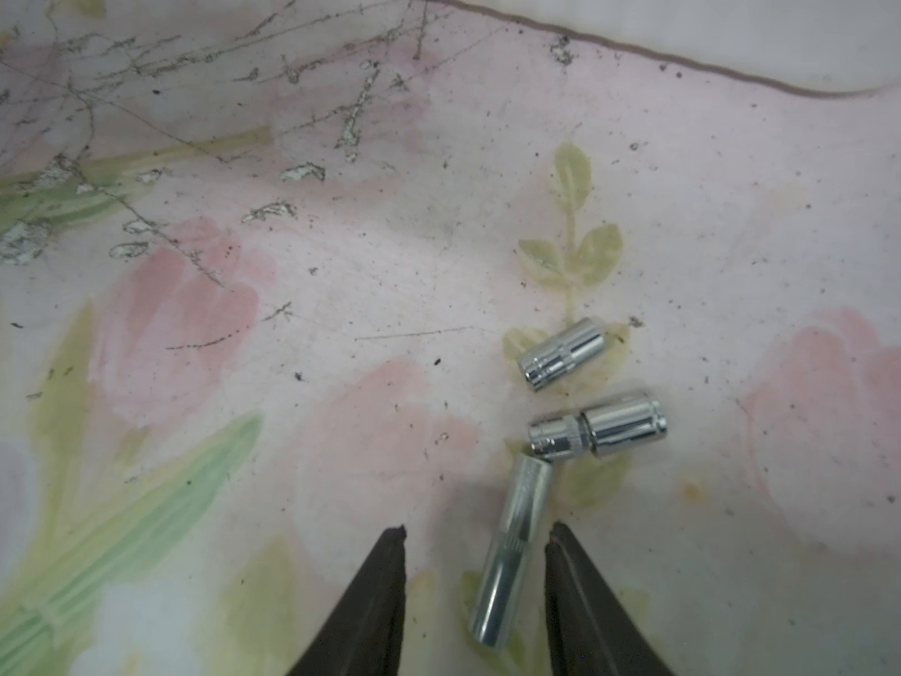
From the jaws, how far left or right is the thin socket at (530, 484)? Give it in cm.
1.6 to the right
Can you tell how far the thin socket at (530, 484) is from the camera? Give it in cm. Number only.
10.9
